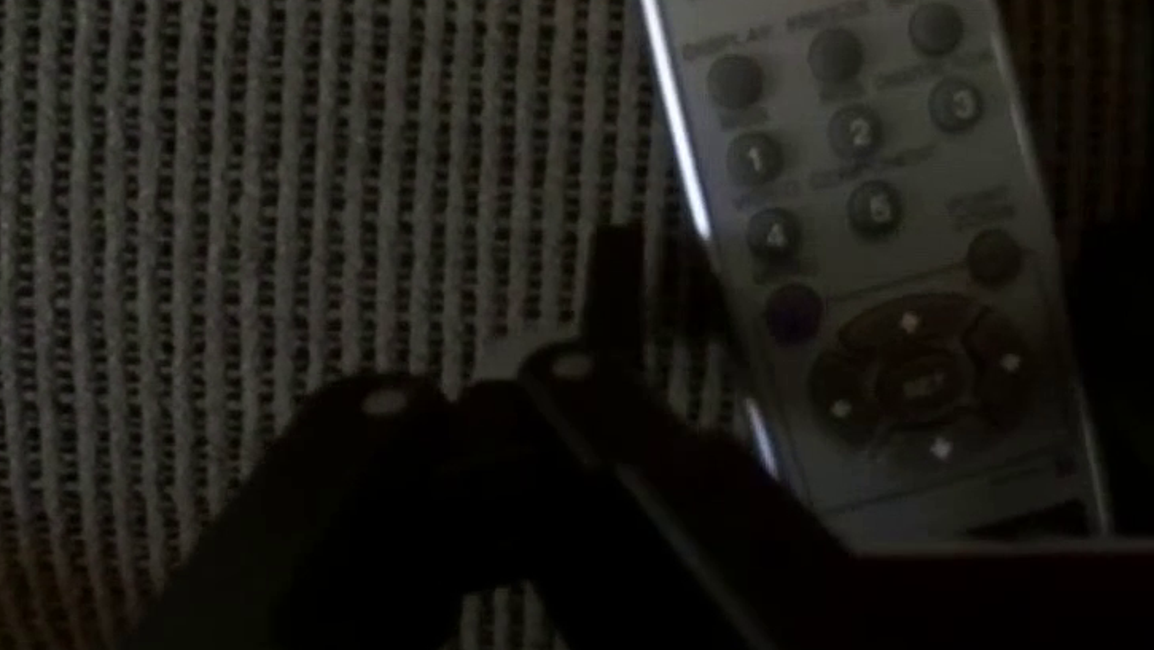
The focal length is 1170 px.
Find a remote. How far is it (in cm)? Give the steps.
Location: (871, 211)
Opposite edges: (696, 232), (1030, 144)
Apparent span = sqrt((1030 - 696)^2 + (232 - 144)^2) = 345 px
Real span: about 4.8 cm
Depth = focal length * real span / apparent span = 1170 * 4.8 / 345 = 16.3 cm
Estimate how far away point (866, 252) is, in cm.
15.8
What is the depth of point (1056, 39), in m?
0.180
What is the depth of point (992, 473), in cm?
16.1
